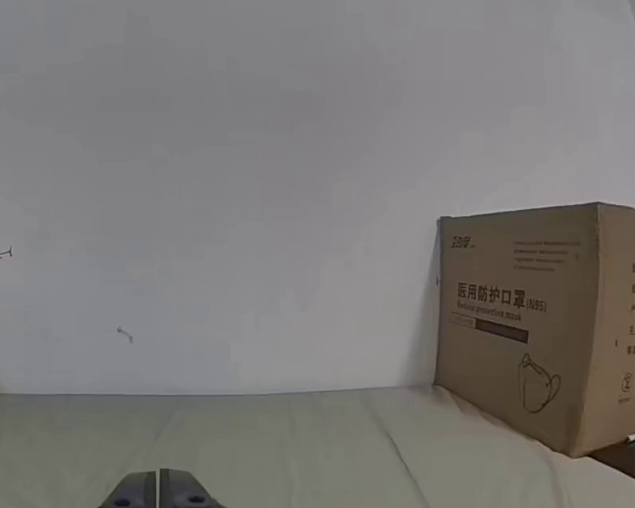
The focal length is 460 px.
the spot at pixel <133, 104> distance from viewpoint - 110 cm
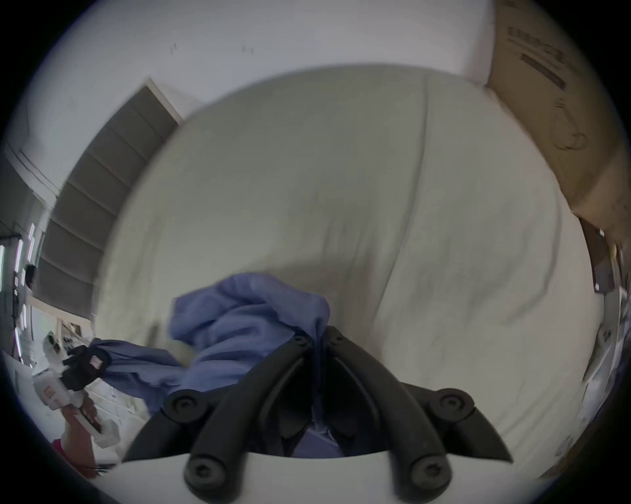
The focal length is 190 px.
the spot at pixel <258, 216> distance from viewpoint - 25 cm
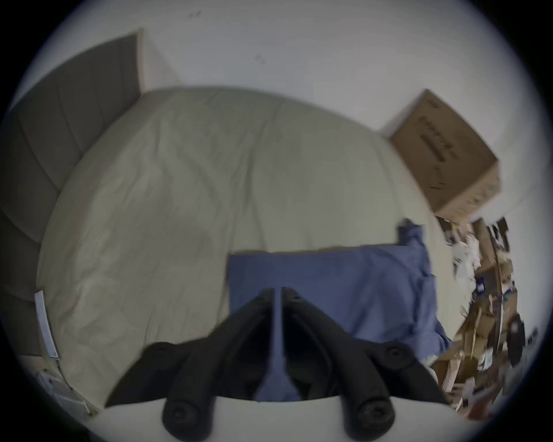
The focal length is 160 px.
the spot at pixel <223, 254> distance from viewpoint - 24 cm
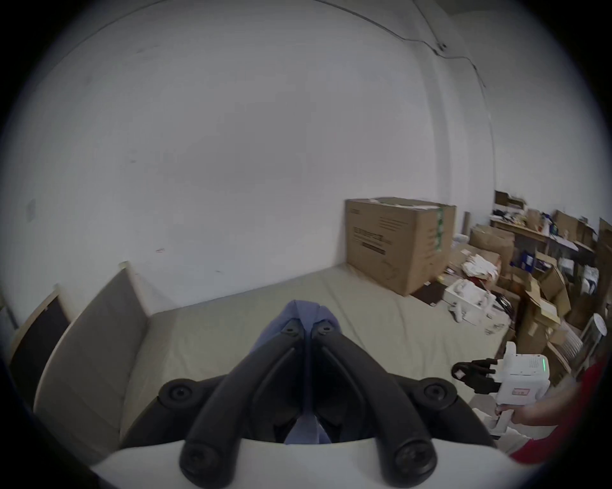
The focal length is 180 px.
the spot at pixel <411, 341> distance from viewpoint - 60 cm
